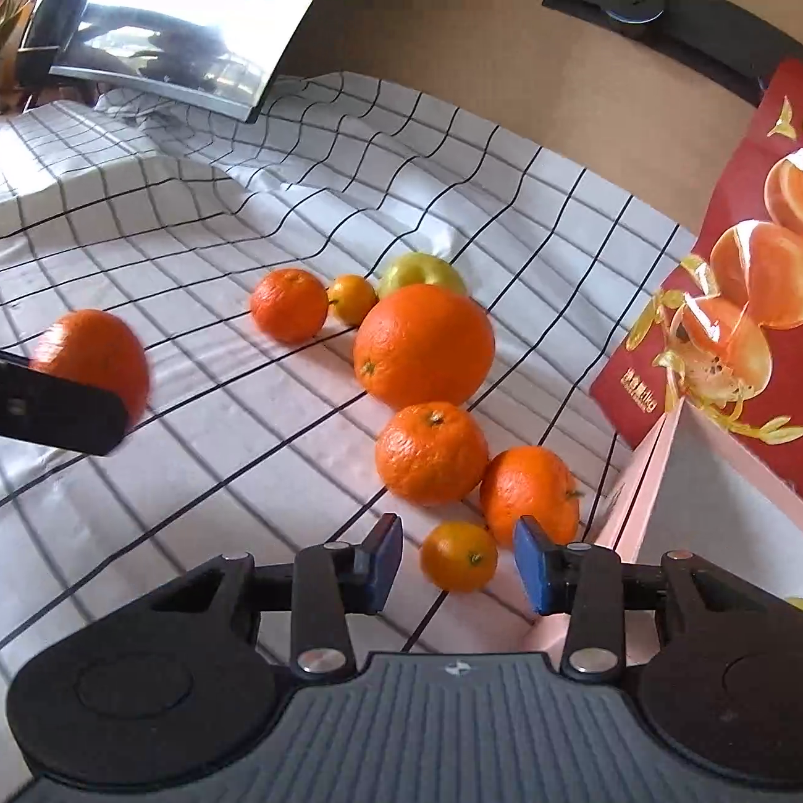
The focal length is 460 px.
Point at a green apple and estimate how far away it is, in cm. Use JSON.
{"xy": [422, 272], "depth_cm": 27.6}
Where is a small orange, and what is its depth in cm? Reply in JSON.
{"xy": [459, 556], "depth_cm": 16.2}
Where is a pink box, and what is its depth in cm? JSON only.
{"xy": [656, 469], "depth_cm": 18.6}
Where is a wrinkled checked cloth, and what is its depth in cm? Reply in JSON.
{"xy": [205, 204], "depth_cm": 32.9}
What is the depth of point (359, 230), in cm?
35.2
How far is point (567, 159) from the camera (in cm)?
35.4
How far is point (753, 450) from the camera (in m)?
0.264
